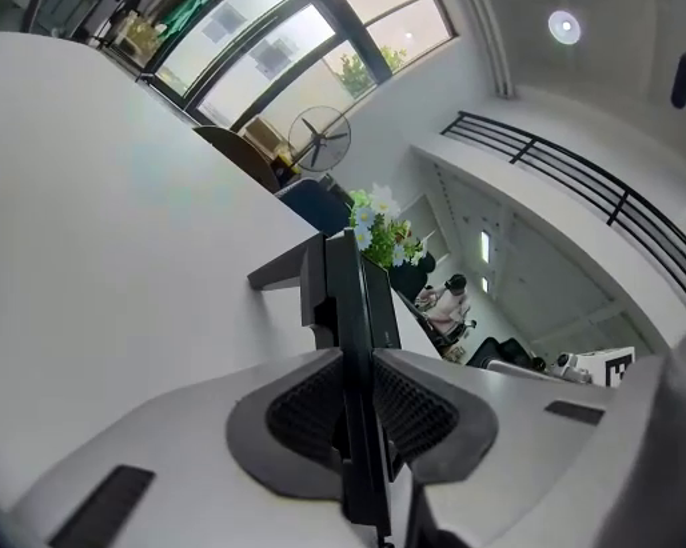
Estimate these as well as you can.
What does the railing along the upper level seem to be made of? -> Black-painted metal
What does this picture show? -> A tilted wide-angle view from a gripper whose two dark ridged fingertips are around a thin black object at a white table, with flowers, a fan, large windows and a seated person in the room behind.
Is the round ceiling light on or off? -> On
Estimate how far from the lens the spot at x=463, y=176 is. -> 8.1 feet.
